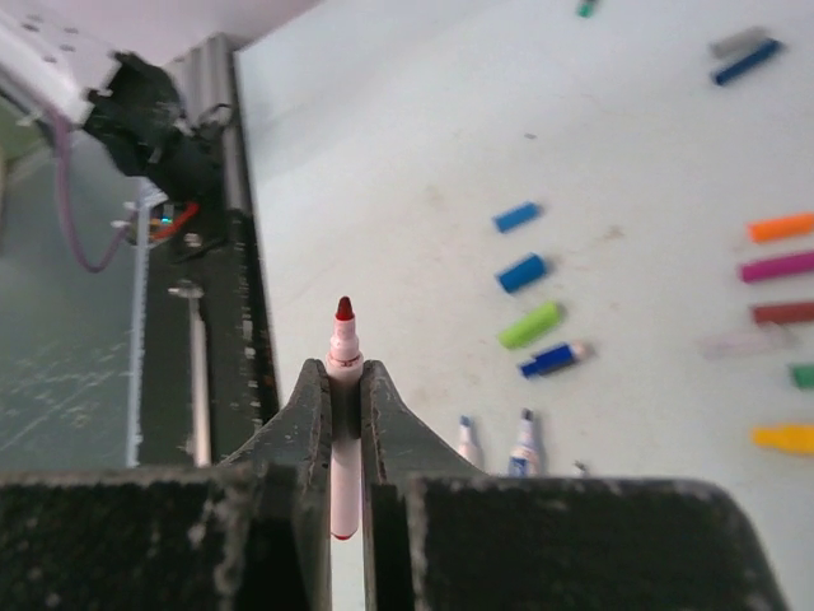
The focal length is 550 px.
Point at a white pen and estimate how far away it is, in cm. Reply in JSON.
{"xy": [344, 362], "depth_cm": 12.7}
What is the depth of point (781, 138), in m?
0.348
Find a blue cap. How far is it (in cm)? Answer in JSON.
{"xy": [531, 267], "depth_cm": 36.9}
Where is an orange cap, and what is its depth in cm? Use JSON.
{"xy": [767, 229], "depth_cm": 31.7}
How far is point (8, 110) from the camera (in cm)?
84.7
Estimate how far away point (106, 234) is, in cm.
64.6
